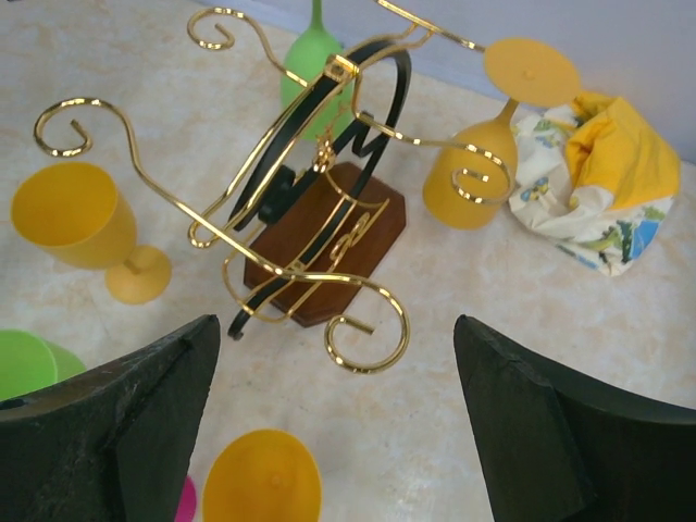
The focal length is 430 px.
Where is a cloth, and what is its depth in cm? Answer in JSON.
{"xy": [598, 174], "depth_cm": 49.7}
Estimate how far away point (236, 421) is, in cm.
45.0
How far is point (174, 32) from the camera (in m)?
0.648
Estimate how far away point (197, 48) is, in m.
0.638
